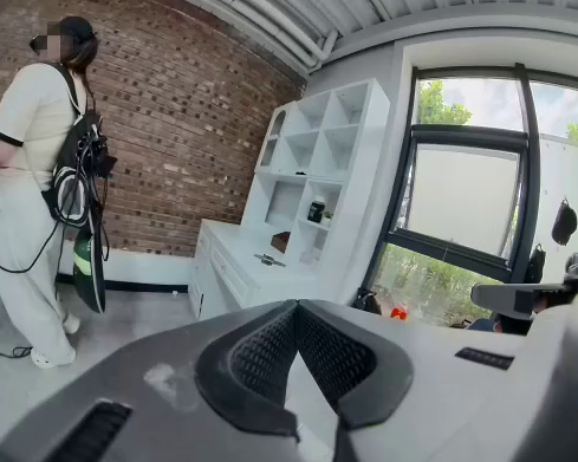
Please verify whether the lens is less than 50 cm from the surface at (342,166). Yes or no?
No
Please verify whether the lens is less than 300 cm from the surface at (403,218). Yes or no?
Yes
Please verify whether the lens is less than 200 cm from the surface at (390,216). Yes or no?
Yes
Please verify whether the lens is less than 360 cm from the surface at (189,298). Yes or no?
Yes
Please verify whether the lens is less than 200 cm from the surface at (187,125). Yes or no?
Yes
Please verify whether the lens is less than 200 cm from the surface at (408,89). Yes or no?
Yes
